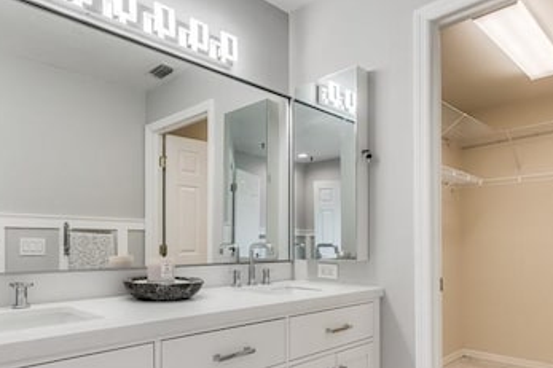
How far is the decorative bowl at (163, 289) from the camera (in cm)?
164.0
